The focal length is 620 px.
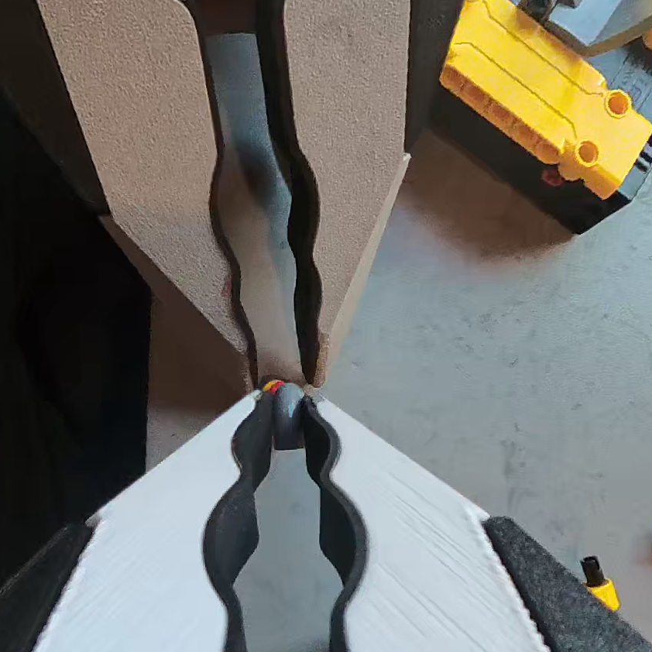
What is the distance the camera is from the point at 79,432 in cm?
27.3

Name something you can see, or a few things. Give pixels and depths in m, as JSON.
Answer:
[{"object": "grey tabletop", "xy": [517, 367], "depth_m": 0.198}]

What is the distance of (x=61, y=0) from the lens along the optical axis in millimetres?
115

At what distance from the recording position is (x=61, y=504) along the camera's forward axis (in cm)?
25.3

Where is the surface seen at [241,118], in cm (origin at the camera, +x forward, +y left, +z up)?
(19.8, 2.6, 5.6)

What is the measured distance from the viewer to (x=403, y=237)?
200 millimetres

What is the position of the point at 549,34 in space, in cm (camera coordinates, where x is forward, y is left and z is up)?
(18.6, -5.6, 7.0)

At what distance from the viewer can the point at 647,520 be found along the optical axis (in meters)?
0.194

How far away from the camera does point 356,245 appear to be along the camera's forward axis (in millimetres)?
150

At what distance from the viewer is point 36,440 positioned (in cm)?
26.0

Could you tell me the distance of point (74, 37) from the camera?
0.118 meters
